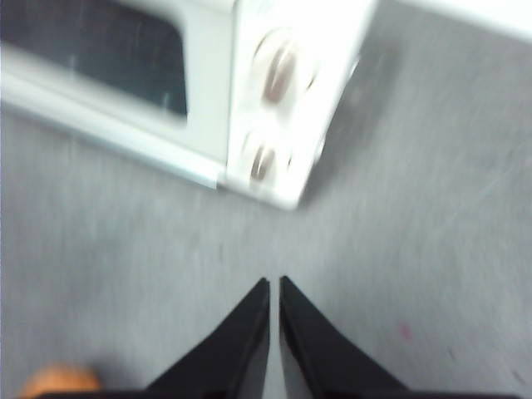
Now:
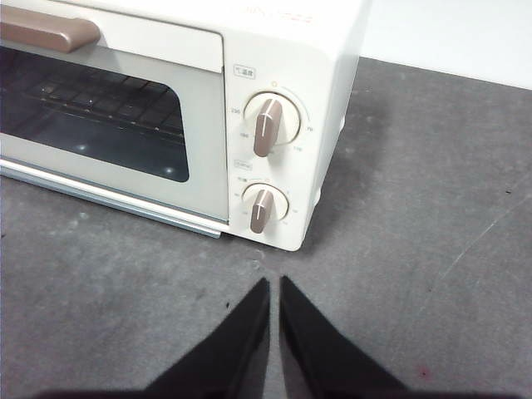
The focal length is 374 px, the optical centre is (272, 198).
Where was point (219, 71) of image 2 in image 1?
[228, 10]
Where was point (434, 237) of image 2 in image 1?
[430, 197]
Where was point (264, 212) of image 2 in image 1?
[266, 166]
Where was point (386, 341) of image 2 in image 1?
[372, 296]
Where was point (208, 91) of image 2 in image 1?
[214, 28]
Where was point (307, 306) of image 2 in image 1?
on the gripper
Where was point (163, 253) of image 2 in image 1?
[156, 195]
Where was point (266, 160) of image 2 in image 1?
[272, 111]
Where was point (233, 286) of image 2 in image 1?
[227, 233]
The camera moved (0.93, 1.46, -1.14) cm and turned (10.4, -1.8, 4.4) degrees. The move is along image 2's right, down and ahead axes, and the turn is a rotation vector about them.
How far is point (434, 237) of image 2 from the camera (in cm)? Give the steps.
In image 1: (430, 197)
Lens distortion: small
With the camera's turn undone = (430, 197) rotated by (-10.4, 1.8, -4.4) degrees = (448, 253)
Shift in y = 253 - 237 = 16 px
Pixels from centre = 253 - 198 = 55 px
Depth = (focal length · move down - pixels from centre · move ahead) / shift = (374 · 1.46 - 55 · (-1.14)) / 16 = (546.04 - (-62.7)) / 16 = 608.74 / 16 = 38.0 cm
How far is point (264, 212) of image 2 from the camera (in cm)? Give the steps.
In image 1: (266, 166)
Lens distortion: small
With the camera's turn undone = (266, 166) rotated by (-10.4, 1.8, -4.4) degrees = (278, 234)
Shift in y = 234 - 212 = 22 px
Pixels from centre = 234 - 198 = 36 px
Depth = (focal length · move down - pixels from centre · move ahead) / shift = (374 · 1.46 - 36 · (-1.14)) / 22 = (546.04 - (-41.04)) / 22 = 587.08 / 22 = 26.7 cm
